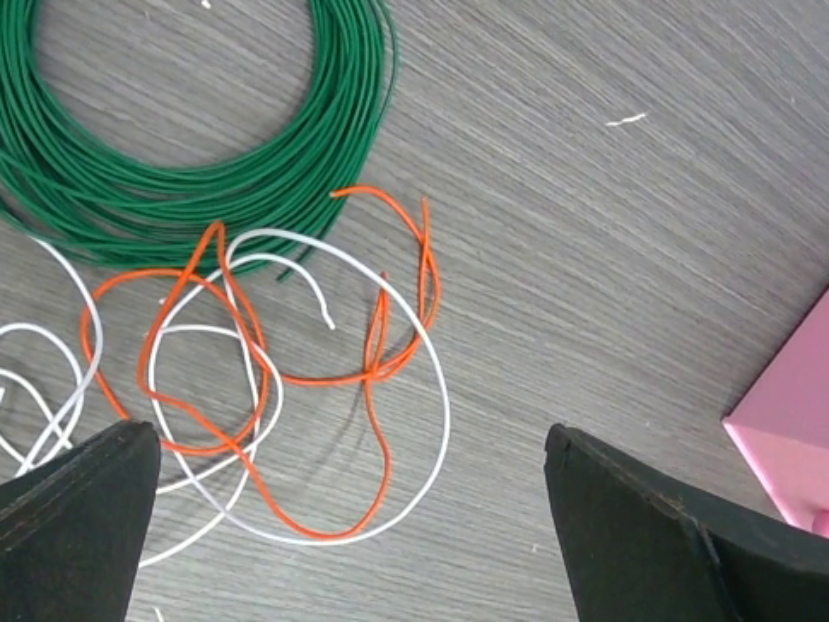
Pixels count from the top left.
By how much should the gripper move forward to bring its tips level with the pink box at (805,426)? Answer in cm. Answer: 9.4 cm or so.
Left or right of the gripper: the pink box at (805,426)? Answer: That's right.
